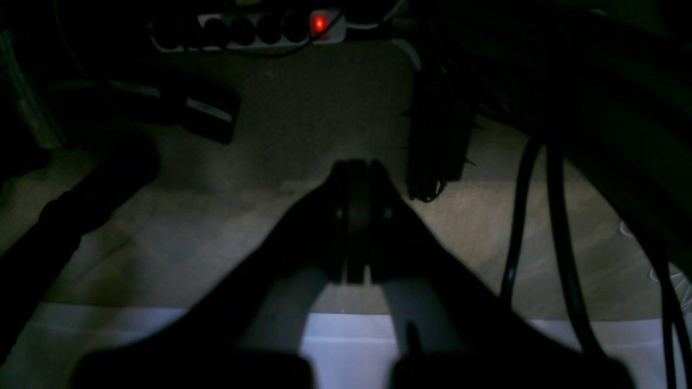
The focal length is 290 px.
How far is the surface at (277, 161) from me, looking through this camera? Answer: 65.6 centimeters
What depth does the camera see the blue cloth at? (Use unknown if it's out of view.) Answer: unknown
